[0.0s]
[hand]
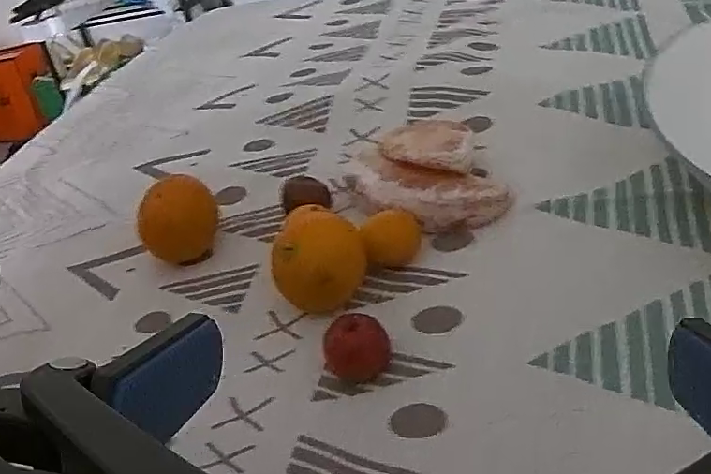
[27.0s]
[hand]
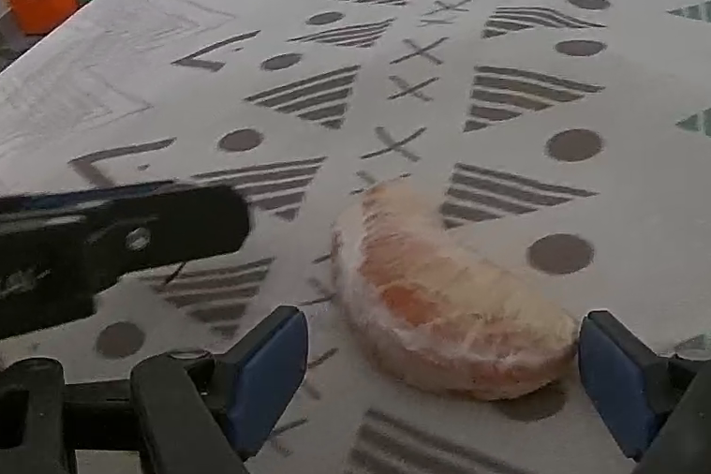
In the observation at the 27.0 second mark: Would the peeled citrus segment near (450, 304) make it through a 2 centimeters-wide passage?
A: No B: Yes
A
